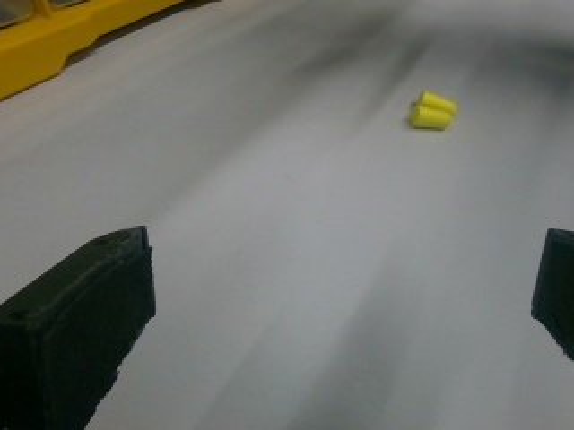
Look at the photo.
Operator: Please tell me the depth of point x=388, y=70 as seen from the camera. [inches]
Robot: 10.6
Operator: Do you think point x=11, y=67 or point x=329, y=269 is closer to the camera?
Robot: point x=329, y=269
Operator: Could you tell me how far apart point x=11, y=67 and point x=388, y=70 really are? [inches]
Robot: 8.8
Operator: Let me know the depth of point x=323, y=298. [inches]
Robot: 6.0
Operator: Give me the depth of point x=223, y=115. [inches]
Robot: 8.5
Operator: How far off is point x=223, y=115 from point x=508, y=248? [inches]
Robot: 6.4
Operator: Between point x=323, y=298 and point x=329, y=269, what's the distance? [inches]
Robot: 0.5
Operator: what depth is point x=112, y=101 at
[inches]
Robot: 8.4
